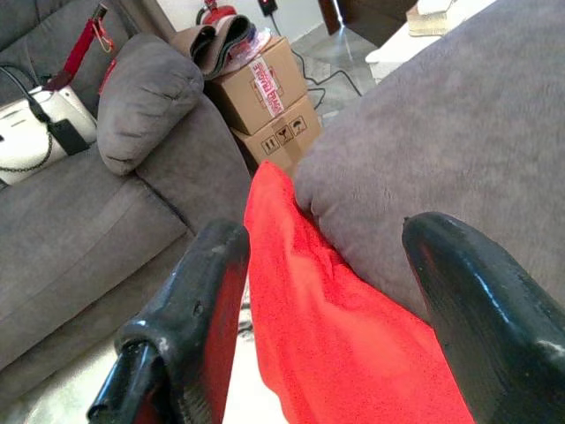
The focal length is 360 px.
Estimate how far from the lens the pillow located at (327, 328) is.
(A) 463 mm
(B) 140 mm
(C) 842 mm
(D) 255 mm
D

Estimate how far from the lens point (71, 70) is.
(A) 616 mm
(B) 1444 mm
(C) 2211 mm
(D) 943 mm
D

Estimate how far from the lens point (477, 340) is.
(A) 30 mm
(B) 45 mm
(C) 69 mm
C

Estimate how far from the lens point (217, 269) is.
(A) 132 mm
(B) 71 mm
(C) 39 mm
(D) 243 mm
B

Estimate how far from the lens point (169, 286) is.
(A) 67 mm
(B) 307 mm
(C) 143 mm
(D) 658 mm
A

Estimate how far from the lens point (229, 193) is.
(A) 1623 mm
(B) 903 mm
B

